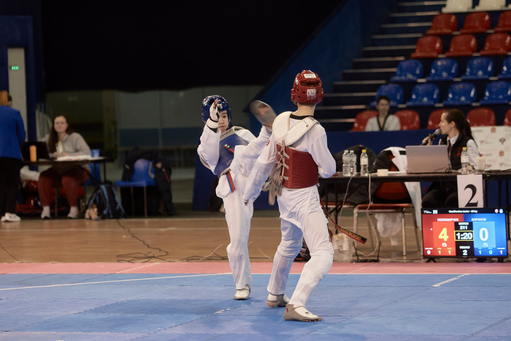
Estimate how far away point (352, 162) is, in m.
15.62
